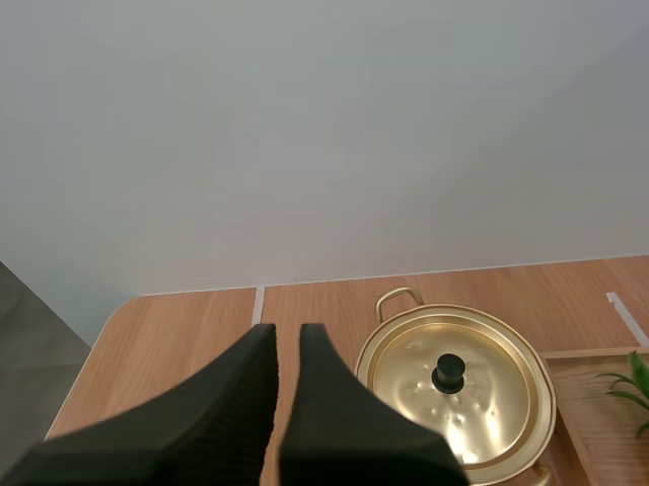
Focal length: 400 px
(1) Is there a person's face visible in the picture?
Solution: No, there isn't.
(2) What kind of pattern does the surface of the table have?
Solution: It has a brown wood-grain pattern.
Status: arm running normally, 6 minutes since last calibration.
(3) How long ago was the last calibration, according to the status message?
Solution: 6 minutes ago
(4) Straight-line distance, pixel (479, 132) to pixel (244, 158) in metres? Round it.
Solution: 0.25 metres
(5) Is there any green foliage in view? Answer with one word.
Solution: Yes
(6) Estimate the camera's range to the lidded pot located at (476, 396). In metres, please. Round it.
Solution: 0.33 metres
